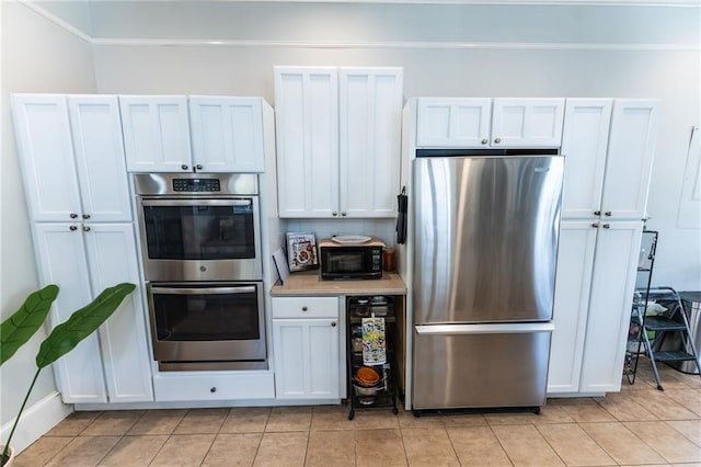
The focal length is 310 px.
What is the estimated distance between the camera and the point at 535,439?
1.85 metres

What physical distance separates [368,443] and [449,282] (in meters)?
1.08

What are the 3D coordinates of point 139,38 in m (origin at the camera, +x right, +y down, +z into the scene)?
(-1.59, -1.46, 2.30)

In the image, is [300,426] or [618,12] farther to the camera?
[618,12]

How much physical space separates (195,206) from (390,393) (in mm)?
1775

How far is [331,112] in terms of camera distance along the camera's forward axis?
209 centimetres

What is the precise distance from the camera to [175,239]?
6.22ft

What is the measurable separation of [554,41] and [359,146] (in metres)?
1.76

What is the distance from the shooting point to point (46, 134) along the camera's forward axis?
1.77m

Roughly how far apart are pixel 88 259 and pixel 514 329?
270 cm

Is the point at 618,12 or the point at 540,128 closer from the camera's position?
the point at 540,128

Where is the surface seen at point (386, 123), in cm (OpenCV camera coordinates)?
(25, -76, 211)

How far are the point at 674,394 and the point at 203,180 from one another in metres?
3.64

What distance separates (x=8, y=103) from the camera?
1712 millimetres

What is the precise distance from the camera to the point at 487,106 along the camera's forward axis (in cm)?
187

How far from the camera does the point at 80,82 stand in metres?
2.19

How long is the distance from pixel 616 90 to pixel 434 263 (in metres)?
2.14

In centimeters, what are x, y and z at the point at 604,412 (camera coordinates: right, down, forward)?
(172, 121, 207)

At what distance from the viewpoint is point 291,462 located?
1702 millimetres

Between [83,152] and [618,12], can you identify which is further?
[618,12]

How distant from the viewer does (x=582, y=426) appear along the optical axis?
76.7 inches
